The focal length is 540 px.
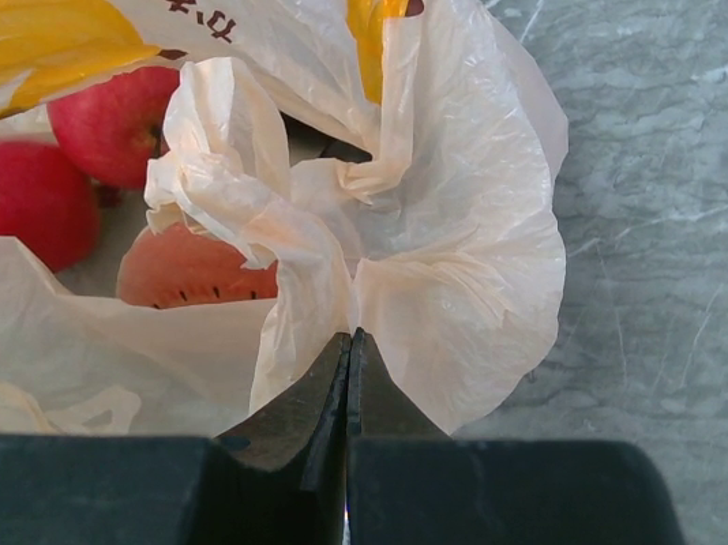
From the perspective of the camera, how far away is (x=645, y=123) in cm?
25.9

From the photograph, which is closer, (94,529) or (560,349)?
(94,529)

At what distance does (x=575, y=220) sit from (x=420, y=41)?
0.13 meters

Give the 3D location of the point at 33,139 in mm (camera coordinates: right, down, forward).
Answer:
(-176, -71, 286)

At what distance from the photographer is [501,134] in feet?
0.56

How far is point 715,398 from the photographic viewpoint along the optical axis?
0.745ft

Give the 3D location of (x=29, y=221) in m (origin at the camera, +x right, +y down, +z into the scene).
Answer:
(-0.173, -0.026, 0.277)

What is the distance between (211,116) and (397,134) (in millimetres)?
59

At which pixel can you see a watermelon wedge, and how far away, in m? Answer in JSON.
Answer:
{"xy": [191, 273], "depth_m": 0.272}

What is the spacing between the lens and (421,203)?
0.19 m

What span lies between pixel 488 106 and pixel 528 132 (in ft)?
0.05

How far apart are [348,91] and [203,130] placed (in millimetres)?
53

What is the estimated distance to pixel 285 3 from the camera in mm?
167

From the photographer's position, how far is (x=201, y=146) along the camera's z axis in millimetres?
147

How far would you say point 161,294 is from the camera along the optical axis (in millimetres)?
275

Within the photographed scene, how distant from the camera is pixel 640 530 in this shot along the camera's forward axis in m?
0.03

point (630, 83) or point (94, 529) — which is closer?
point (94, 529)
